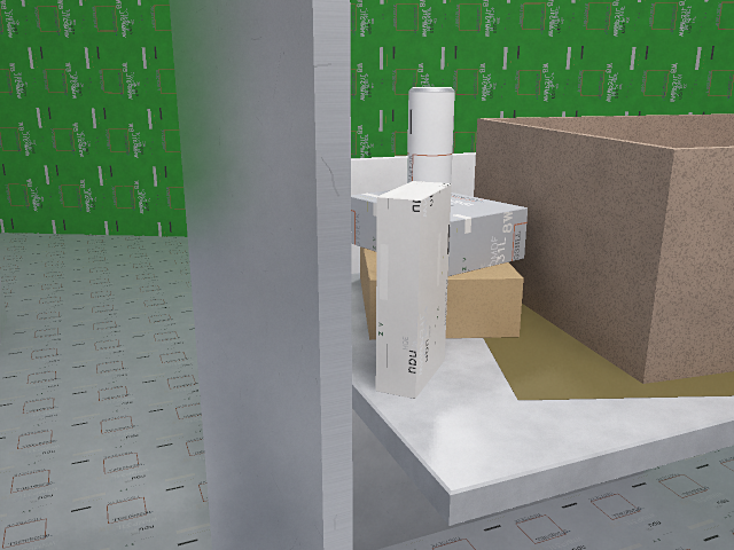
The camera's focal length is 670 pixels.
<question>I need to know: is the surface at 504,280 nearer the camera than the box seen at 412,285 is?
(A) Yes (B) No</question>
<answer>(B) No</answer>
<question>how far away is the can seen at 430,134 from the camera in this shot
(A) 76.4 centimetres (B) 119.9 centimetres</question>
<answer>(A) 76.4 centimetres</answer>
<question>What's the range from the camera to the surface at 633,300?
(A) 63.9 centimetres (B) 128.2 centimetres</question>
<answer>(A) 63.9 centimetres</answer>
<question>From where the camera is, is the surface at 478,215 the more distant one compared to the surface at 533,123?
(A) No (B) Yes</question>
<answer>(A) No</answer>
